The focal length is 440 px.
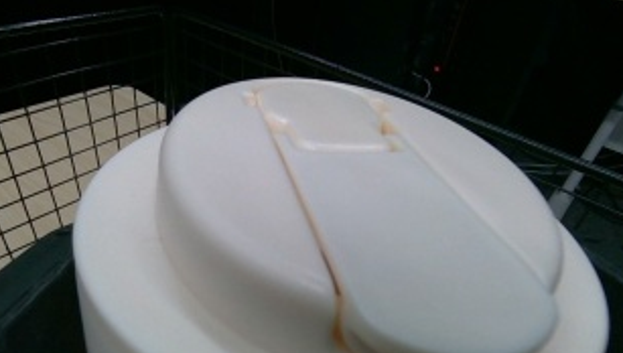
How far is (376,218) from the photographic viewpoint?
0.065 m

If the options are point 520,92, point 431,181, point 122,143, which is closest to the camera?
point 431,181

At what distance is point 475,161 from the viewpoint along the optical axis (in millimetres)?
85

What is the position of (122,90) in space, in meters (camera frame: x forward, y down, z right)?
(0.494, -0.099, -0.217)

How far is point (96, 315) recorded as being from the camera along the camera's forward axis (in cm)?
5.7

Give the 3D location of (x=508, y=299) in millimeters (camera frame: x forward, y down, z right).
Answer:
(58, 16, 25)

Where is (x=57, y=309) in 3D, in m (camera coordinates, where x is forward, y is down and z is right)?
(0.067, 0.022, -0.041)

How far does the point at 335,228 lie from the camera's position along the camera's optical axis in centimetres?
6.2

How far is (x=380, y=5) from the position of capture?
139.9 centimetres

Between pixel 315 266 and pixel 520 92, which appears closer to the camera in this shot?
pixel 315 266

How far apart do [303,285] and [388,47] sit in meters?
1.478

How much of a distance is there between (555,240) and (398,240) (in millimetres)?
27

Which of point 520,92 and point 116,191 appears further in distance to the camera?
point 520,92

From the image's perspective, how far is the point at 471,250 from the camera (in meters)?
0.064

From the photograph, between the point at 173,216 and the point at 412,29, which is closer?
the point at 173,216

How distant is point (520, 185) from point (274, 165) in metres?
0.044

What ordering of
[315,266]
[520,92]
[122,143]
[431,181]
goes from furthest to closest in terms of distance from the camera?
[520,92] → [122,143] → [431,181] → [315,266]

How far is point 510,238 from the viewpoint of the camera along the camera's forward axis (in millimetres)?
70

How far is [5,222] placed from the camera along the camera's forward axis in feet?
0.974

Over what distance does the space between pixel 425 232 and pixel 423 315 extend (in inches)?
0.59

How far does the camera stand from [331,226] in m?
0.062
